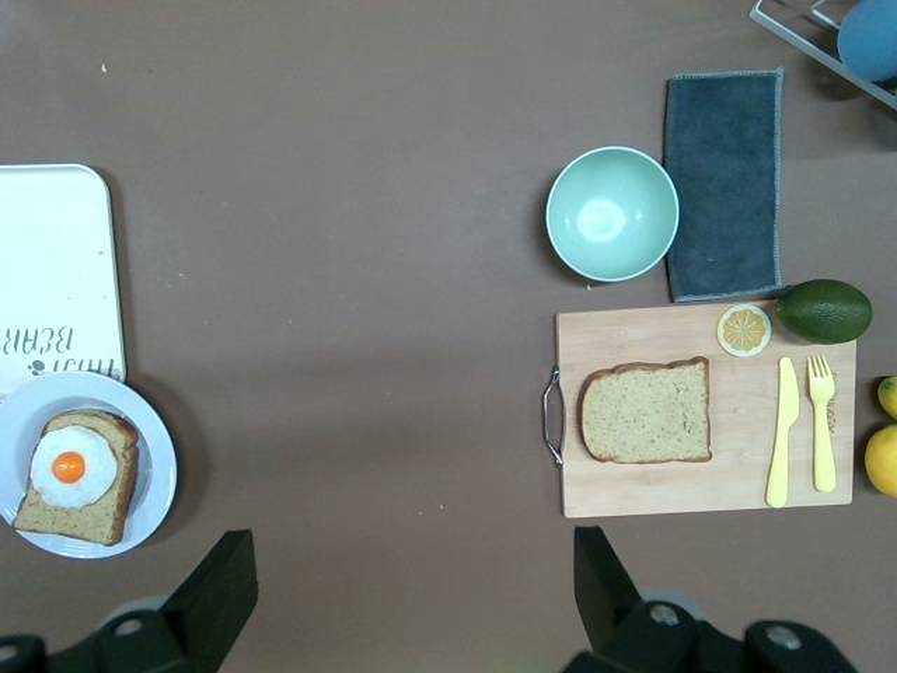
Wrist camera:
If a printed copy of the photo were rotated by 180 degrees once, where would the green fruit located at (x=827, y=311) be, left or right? Left
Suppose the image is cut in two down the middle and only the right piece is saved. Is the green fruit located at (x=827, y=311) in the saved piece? Yes
